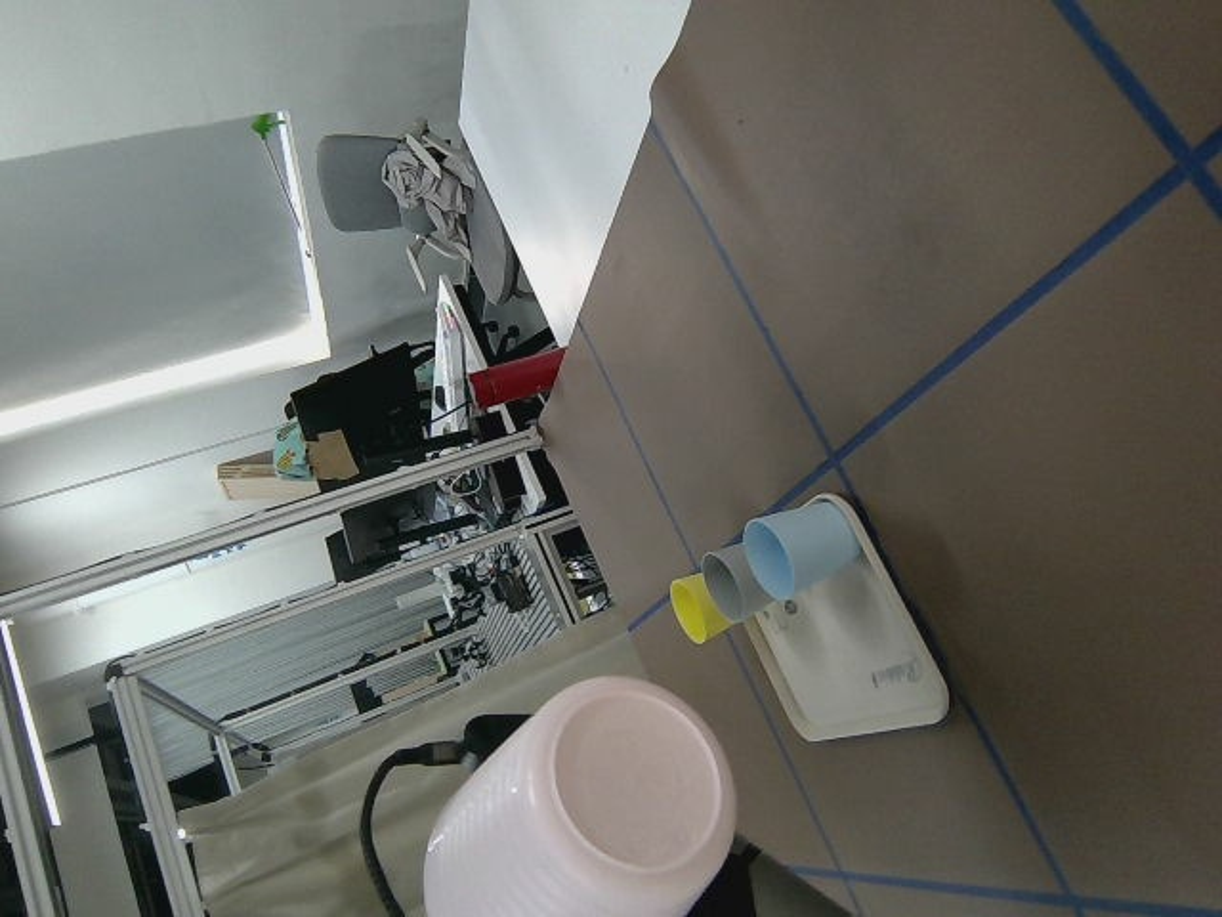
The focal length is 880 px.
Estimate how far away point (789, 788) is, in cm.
111.2
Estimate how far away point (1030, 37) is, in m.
0.49
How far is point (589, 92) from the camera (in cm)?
125.4
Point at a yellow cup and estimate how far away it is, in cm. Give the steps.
Pixel: (701, 621)
Edge pixels: (677, 578), (713, 635)
Span in pixels = sqrt((713 - 677)**2 + (635 - 578)**2) = 67 px
Actual span ~ 8.0 cm
Depth = focal length * actual span / span in pixels = 880 * 8.0 / 67 = 105.1 cm
